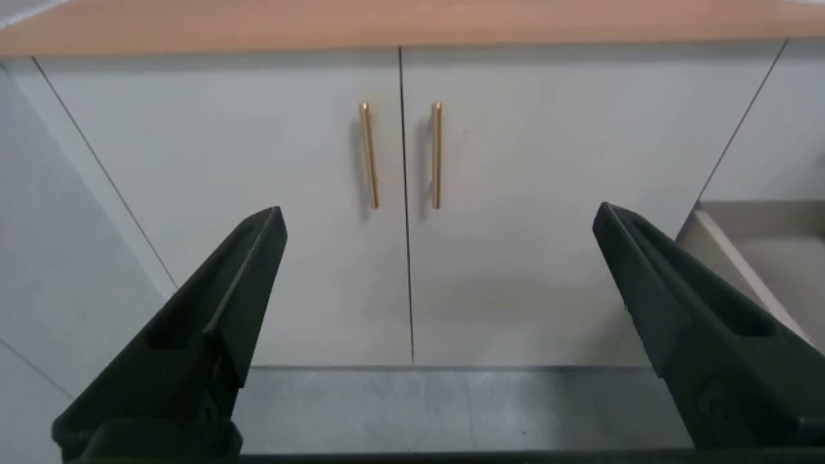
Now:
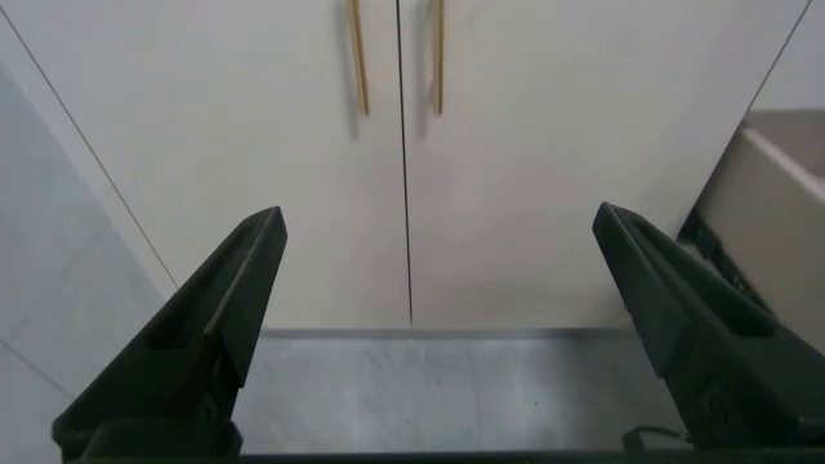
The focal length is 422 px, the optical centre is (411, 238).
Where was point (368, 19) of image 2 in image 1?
[378, 137]
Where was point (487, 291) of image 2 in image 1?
[481, 336]
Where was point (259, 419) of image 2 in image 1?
[273, 445]
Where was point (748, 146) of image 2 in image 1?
[699, 226]
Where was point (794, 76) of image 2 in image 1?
[737, 176]
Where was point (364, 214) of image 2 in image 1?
[372, 277]
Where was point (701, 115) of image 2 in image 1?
[662, 204]
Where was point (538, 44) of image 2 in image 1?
[520, 154]
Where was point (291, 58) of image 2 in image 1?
[313, 163]
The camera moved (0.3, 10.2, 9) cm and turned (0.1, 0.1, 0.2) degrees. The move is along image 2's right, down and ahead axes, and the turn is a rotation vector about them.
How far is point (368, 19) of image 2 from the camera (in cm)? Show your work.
In image 1: (378, 137)
Lens distortion: small
Corrected for the turn = (378, 137) rotated by (-0.1, -0.1, -0.2) degrees = (377, 138)
Shift in y = 138 - 19 = 119 px
Pixels from centre = 138 - 238 = -100 px
Depth = (focal length * move down - pixels from centre * move ahead) / shift = (422 * 10.2 - (-100) * 9) / 119 = (4304.4 - (-900)) / 119 = 5204.4 / 119 = 43.7 cm
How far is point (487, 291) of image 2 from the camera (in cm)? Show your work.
In image 1: (481, 336)
Lens distortion: small
Corrected for the turn = (481, 336) rotated by (-0.1, -0.1, -0.2) degrees = (481, 337)
Shift in y = 337 - 291 = 46 px
Pixels from centre = 337 - 238 = 99 px
Depth = (focal length * move down - pixels from centre * move ahead) / shift = (422 * 10.2 - 99 * 9) / 46 = (4304.4 - 891) / 46 = 3413.4 / 46 = 74.2 cm
